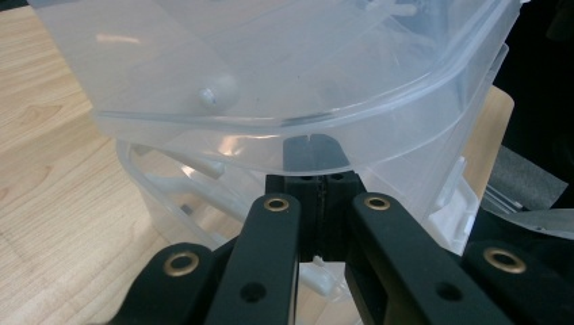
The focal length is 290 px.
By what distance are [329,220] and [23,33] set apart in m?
0.457

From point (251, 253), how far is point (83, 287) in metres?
0.225

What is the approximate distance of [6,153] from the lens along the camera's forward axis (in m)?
0.262

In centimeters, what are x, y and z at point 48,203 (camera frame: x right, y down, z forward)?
(-20.1, 3.5, 24.5)

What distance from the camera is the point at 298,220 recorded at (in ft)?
0.239

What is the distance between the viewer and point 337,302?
0.251 meters

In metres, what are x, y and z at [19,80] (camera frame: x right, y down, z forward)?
(-0.285, -0.088, 0.311)

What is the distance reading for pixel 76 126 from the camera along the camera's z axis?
0.963 ft

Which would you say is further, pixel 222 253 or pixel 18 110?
pixel 18 110

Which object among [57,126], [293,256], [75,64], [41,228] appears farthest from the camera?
[75,64]

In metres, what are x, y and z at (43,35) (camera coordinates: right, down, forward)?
(-0.298, -0.155, 0.358)

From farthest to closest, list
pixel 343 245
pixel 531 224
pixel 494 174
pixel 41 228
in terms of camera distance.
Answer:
pixel 494 174 → pixel 531 224 → pixel 41 228 → pixel 343 245

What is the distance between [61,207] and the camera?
245 millimetres

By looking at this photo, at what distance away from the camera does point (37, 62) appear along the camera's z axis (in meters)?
0.330

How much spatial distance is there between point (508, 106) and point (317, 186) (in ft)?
1.837

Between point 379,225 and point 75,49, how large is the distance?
0.405m

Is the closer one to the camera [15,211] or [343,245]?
[343,245]

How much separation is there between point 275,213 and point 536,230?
46.0cm

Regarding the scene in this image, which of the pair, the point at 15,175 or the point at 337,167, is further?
the point at 15,175

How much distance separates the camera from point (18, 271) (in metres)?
0.214

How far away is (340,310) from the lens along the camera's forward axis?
0.812ft

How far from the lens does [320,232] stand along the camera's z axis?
9.0 cm

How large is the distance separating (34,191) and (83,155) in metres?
0.048
